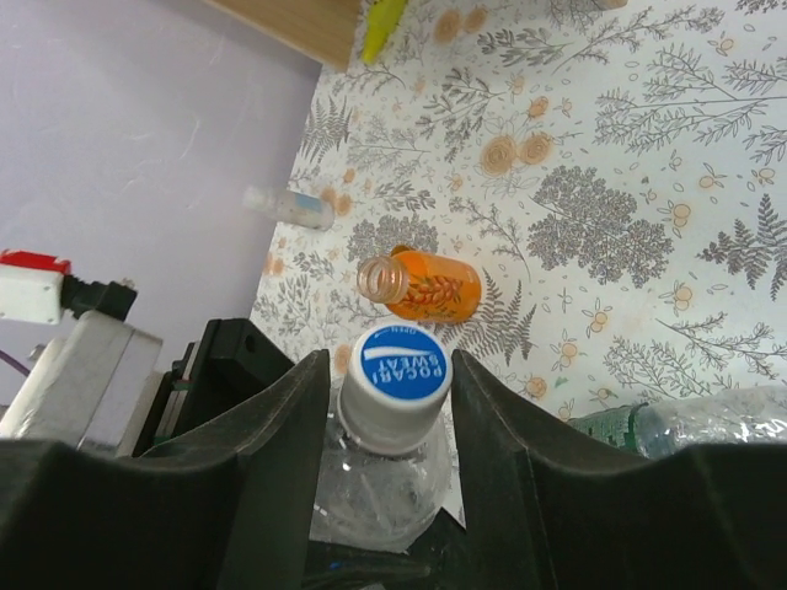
- Zoomed in at the bottom of this image and scrolling up, which of the white cap at <397, 381> or the labelled bottle at <422, 285> comes into view first?
- The white cap
- Using the usual image convention with the origin at the top-left corner, which has a greater row index: the white cap at <397, 381> or the labelled bottle at <422, 285>?
- The white cap
